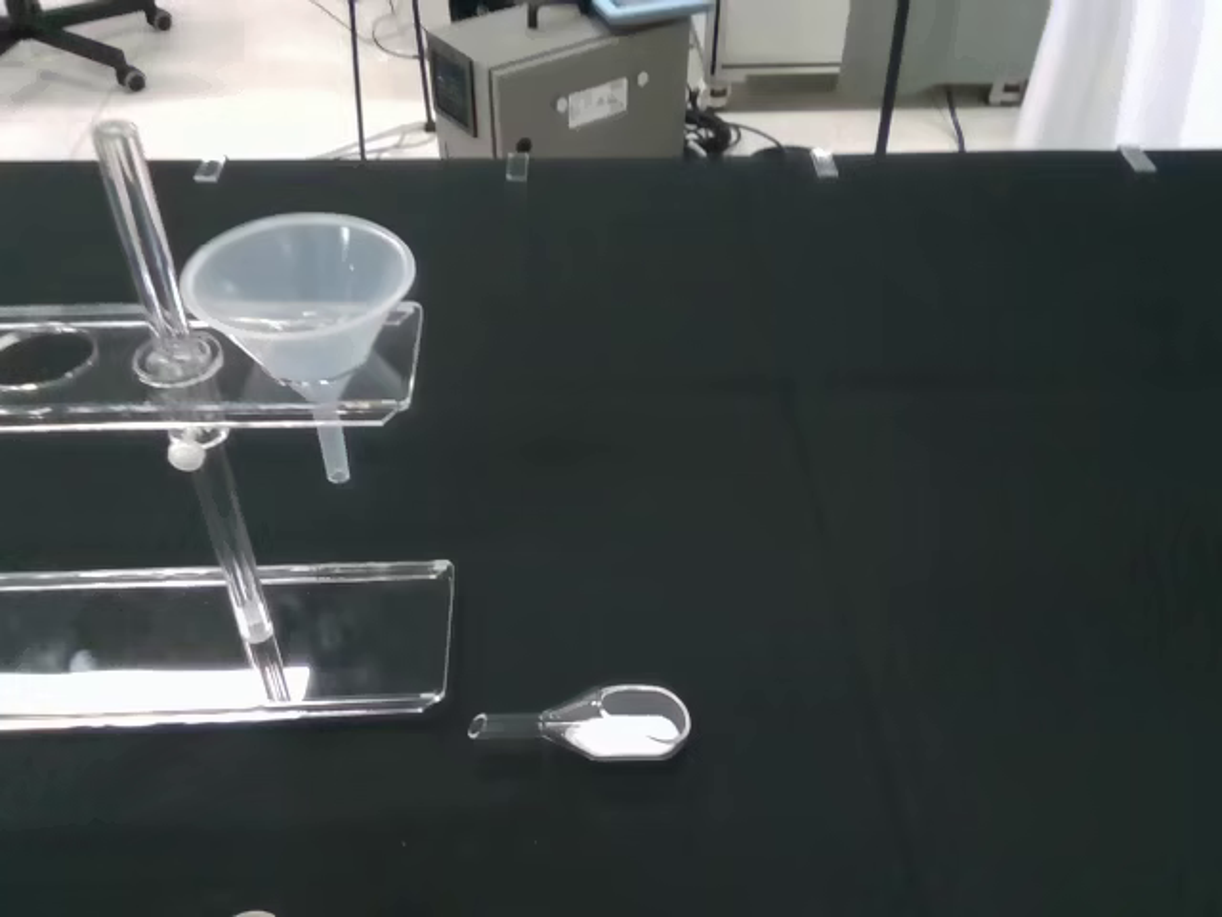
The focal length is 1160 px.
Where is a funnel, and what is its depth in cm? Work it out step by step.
Pixel: (302, 287)
Endpoints: (266, 369), (408, 251)
Size in pixels = √((408 - 266)² + (369 - 251)²) = 185 px
Actual size ≈ 7.5 cm
Distance from the camera = focal length × actual size / size in pixels = 1160 × 7.5 / 185 = 47.0 cm
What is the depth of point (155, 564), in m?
0.65
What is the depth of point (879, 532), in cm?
68.7
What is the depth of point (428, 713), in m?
0.58
